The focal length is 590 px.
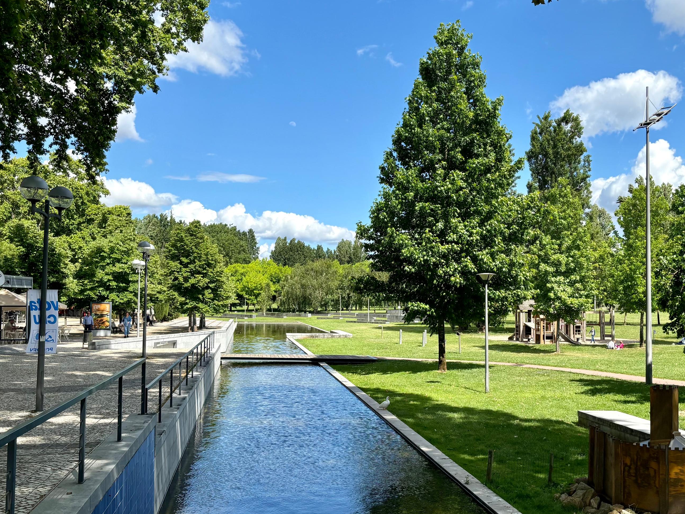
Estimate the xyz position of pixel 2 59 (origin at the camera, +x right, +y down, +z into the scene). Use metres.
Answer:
(-6.77, -3.94, 12.61)

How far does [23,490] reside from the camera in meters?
5.95

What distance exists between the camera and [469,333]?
54.7 m

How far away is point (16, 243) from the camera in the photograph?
46478mm

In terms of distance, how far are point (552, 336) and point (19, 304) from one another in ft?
115

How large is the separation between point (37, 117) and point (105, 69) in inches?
102

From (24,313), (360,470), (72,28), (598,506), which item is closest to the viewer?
(598,506)

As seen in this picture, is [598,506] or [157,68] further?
[157,68]

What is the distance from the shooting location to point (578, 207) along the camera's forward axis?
43999 mm

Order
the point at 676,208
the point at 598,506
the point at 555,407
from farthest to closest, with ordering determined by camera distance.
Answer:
the point at 676,208, the point at 555,407, the point at 598,506

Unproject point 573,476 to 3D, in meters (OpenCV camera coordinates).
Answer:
(3.91, 3.71, 9.54)

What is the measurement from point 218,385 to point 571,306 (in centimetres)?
2342

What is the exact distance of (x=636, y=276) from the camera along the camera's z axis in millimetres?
38779

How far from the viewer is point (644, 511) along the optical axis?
7.69 meters

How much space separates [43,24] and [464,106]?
1528cm

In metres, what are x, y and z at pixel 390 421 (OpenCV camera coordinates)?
(1.22, 4.11, 14.57)

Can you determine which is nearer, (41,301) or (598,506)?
(598,506)

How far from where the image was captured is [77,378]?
51.8 feet

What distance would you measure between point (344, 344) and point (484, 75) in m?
19.4

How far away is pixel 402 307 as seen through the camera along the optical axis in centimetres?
2460

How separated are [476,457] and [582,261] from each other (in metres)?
30.0

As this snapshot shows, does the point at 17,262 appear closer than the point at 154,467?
No

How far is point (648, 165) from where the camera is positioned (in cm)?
2075
